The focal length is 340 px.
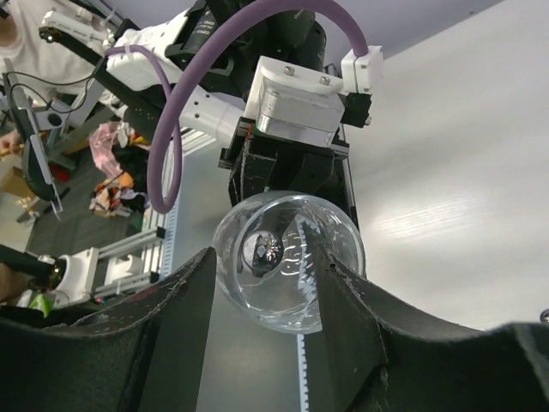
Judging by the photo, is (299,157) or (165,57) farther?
(165,57)

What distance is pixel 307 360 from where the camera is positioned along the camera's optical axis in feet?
1.74

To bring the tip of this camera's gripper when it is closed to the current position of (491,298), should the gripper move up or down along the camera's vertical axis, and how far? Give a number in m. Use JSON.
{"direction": "down", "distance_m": 0.095}

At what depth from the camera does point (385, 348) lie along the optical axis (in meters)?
0.06

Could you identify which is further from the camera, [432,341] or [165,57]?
[165,57]

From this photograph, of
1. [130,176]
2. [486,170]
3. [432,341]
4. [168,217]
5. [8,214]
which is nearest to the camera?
[432,341]

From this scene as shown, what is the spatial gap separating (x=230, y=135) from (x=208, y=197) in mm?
353

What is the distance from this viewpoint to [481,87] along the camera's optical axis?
0.54 metres

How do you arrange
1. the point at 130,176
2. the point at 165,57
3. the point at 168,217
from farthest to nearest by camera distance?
the point at 130,176 → the point at 168,217 → the point at 165,57

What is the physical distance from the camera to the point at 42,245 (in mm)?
3256

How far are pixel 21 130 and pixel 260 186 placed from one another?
19.34 inches

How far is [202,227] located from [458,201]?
1.780ft

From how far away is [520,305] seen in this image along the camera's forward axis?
40.7 cm

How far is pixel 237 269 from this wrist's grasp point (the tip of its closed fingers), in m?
0.02

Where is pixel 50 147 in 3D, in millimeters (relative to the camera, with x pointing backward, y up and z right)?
(-3236, 599, -2182)

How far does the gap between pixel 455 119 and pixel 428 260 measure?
0.24 metres

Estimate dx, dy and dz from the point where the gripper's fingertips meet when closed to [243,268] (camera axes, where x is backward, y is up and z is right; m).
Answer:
(-0.005, -0.007, -0.011)

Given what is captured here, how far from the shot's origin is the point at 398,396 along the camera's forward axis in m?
0.06

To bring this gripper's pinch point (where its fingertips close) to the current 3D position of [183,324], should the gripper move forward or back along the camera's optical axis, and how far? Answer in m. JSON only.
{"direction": "back", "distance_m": 0.059}

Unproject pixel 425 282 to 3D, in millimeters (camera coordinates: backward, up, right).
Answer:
(-479, -106, 216)

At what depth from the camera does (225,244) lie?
0.16 meters

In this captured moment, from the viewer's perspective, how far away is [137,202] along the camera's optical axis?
94.05 inches

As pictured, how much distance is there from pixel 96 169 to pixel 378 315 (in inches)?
137.93

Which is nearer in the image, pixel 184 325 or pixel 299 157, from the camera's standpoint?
pixel 184 325

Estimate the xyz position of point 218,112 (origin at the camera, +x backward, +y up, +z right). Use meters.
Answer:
(-0.490, 0.140, -0.082)

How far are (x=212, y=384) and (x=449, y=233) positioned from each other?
48.8 centimetres

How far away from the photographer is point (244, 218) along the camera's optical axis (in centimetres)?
16.0
